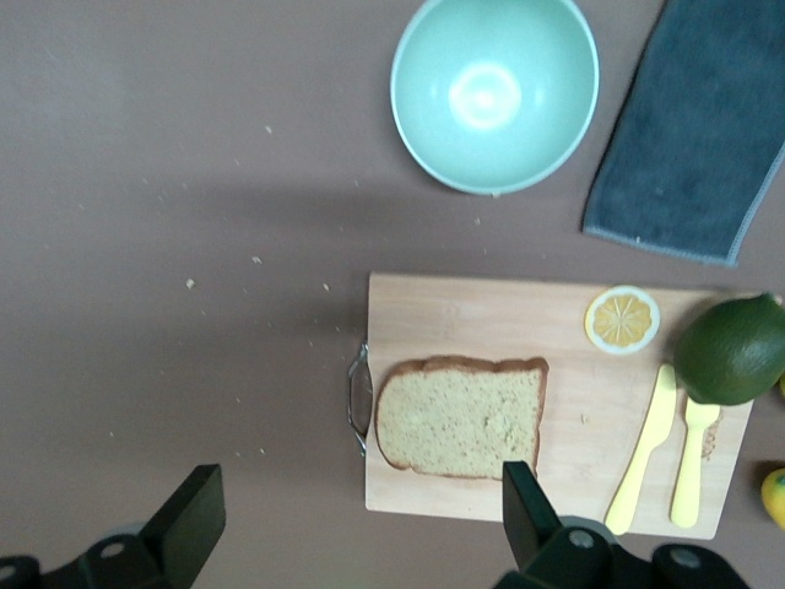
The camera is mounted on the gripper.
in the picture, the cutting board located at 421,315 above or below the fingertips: Above.
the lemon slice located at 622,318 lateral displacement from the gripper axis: Right 0.197 m.
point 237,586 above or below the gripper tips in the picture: Below.
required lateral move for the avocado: Right.
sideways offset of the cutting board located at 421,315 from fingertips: Right 0.035 m.
